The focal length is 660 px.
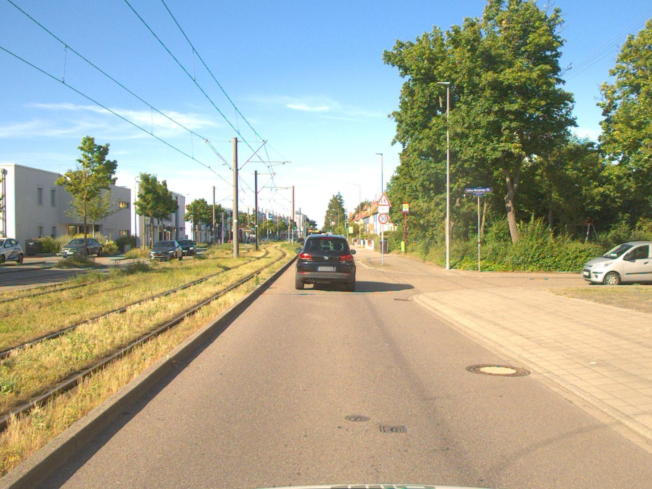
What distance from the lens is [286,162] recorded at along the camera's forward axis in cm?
4098

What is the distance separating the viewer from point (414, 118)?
109 feet

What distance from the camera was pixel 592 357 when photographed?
8473mm

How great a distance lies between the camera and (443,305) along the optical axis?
52.0ft

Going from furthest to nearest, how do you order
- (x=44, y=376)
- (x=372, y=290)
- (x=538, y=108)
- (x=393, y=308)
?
(x=538, y=108), (x=372, y=290), (x=393, y=308), (x=44, y=376)

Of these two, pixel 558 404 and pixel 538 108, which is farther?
pixel 538 108

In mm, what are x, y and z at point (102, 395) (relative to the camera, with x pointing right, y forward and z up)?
(-2113, 6295, -1361)

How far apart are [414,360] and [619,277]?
16975 millimetres

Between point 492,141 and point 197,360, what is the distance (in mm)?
25002

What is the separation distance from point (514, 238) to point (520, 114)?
5720 mm

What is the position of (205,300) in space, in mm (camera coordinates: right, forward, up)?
(-2910, 16027, -1287)

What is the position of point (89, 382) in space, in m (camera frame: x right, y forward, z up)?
(-2.39, 6.76, -1.33)

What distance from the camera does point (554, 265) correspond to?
30.6 meters

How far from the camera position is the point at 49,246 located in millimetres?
55650

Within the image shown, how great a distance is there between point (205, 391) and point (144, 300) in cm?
990

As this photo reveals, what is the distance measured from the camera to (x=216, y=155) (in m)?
40.2

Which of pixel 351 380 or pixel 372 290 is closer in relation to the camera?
pixel 351 380

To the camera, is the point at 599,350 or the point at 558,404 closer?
the point at 558,404

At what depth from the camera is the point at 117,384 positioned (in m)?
6.79

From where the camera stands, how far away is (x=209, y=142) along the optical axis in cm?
4054

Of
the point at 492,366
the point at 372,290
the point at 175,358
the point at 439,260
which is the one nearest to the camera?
the point at 175,358

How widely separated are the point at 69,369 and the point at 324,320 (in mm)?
5882

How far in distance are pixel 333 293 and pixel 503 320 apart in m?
7.50
